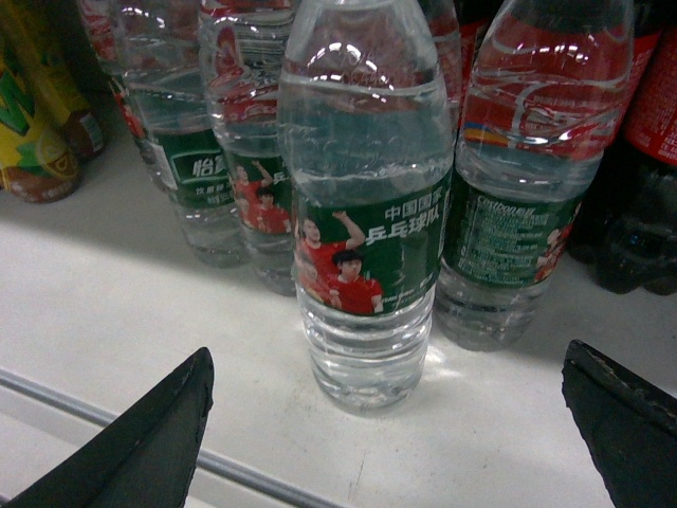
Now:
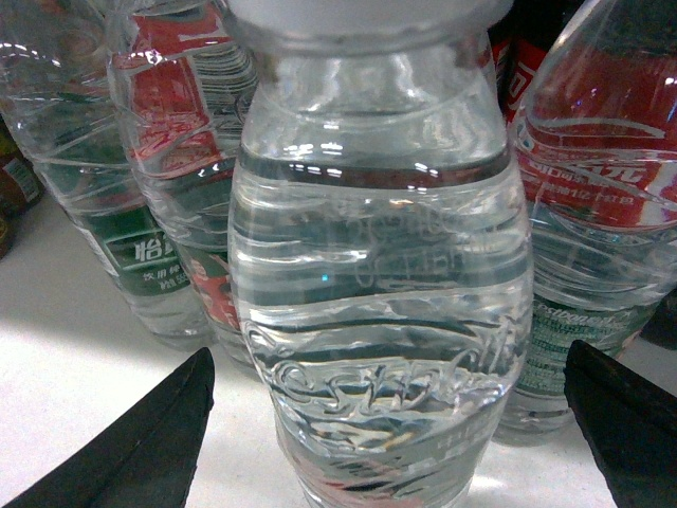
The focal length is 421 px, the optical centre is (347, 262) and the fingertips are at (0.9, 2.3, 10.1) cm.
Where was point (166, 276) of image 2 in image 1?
[213, 193]
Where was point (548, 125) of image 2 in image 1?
[489, 70]
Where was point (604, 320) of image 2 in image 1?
[528, 211]
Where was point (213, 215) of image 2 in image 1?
[258, 127]
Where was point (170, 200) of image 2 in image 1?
[230, 116]
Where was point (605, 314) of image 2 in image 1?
[528, 206]
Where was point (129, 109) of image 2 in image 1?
[212, 46]
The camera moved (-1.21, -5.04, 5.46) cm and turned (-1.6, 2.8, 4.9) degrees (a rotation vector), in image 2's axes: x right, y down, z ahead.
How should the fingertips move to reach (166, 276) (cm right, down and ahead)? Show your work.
In image 1: (213, 193)
Lens distortion: small
Corrected for the turn = (213, 193) rotated by (1.6, -2.8, -4.9) degrees = (183, 192)
Shift in y = 192 − 276 = -84 px
Pixels from centre = 192 − 262 = -70 px
Depth = (focal length × move down − pixels from centre × move ahead) ÷ shift = (421 × (-5.04) − (-70) × 5.46) ÷ (-84) = (-2121.84 − (-382.2)) ÷ (-84) = -1739.64 ÷ (-84) = 20.7 cm
Right of the camera = (x − centre x) × depth ÷ focal length = (166 − 347) × 20.7 ÷ 421 = -8.9 cm
Down from the camera = (y − centre y) × depth ÷ focal length = (276 − 262) × 20.7 ÷ 421 = 0.7 cm
Offset = (right, down, depth) − fingertips = (-8.9, 0.7, 20.7) − (0.9, 2.3, 10.1) = (-9.8, -1.6, 10.6) cm
If I closed now, would that point be between the fingertips? no
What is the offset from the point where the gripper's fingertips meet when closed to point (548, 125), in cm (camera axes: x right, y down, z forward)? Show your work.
In image 1: (489, 70)
Lens distortion: small
Corrected for the turn = (489, 70) rotated by (1.6, -2.8, -4.9) degrees = (451, 48)
Shift in x = 451 − 548 = -97 px
Pixels from centre = 451 − 347 = 104 px
Depth = (focal length × move right − pixels from centre × move ahead) ÷ shift = (421 × (-1.21) − 104 × 5.46) ÷ (-97) = (-509.41 − 567.84) ÷ (-97) = -1077.25 ÷ (-97) = 11.1 cm
Right of the camera = (x − centre x) × depth ÷ focal length = (548 − 347) × 11.1 ÷ 421 = 5.3 cm
Down from the camera = (y − centre y) × depth ÷ focal length = (125 − 262) × 11.1 ÷ 421 = -3.6 cm
Offset = (right, down, depth) − fingertips = (5.3, -3.6, 11.1) − (0.9, 2.3, 10.1) = (4.4, -5.9, 1.0) cm
If I closed now, would that point be between the fingertips? no
